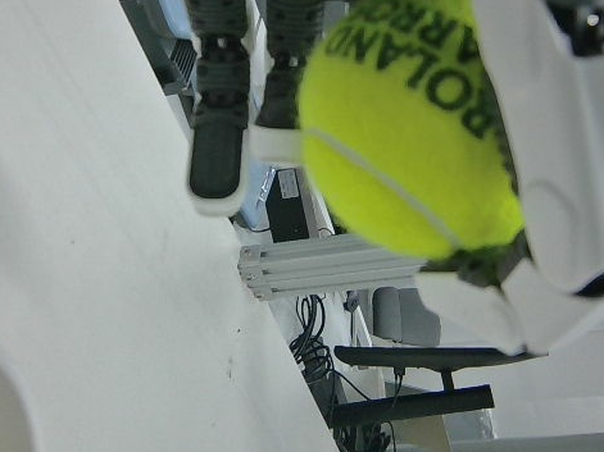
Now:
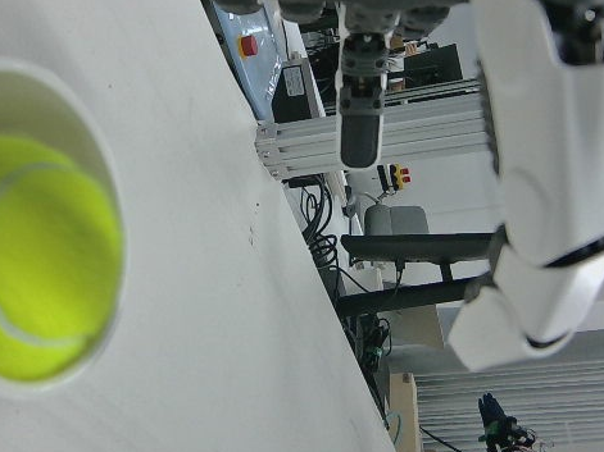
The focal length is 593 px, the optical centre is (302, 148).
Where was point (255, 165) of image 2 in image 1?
[238, 289]
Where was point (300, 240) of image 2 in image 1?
[289, 361]
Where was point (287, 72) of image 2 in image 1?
[282, 174]
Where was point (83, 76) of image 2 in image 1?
[43, 237]
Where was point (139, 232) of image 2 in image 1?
[96, 393]
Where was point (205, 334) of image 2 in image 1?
out of view
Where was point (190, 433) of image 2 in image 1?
out of view
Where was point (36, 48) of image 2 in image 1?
out of view
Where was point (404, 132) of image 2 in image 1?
[389, 257]
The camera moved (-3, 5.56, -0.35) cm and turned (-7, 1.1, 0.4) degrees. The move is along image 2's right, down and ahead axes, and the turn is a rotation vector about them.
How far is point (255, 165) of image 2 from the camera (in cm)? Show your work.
In image 1: (238, 289)
Lens distortion: small
With the camera's turn undone = (238, 289) rotated by (7, -1.1, -0.4) degrees = (229, 215)
Parallax in y = 215 - 165 = 50 px
Pixels from centre = 215 - 148 = 67 px
Depth = (focal length · move down - pixels from centre · move ahead) / parallax = (593 · 5.56 - 67 · (-0.35)) / 50 = (3297.08 - (-23.45)) / 50 = 3320.53 / 50 = 66.4 cm
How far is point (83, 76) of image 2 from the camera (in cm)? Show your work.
In image 1: (43, 237)
Lens distortion: small
With the camera's turn undone = (43, 237) rotated by (7, -1.1, -0.4) degrees = (33, 166)
Parallax in y = 166 - 76 = 90 px
Pixels from centre = 166 - 148 = 18 px
Depth = (focal length · move down - pixels from centre · move ahead) / parallax = (593 · 5.56 - 18 · (-0.35)) / 90 = (3297.08 - (-6.3)) / 90 = 3303.38 / 90 = 36.7 cm
